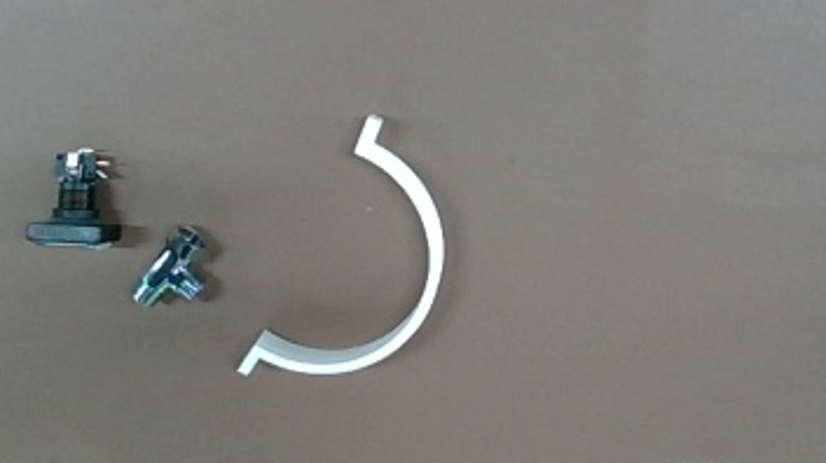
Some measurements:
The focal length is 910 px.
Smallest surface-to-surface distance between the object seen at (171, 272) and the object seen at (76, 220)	1.1 inches
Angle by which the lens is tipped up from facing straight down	14°
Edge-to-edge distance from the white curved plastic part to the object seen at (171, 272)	1.8 inches
